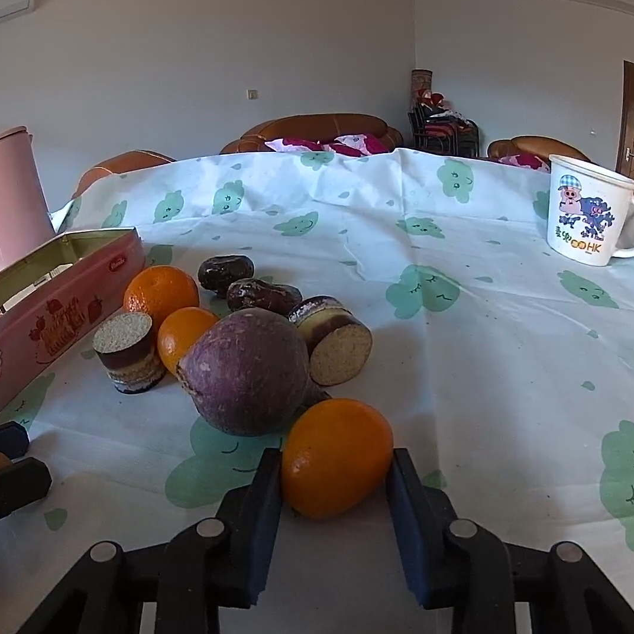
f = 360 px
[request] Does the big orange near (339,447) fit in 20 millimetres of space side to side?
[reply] nope
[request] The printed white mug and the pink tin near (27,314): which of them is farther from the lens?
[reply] the printed white mug
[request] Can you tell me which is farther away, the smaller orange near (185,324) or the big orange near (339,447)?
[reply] the smaller orange
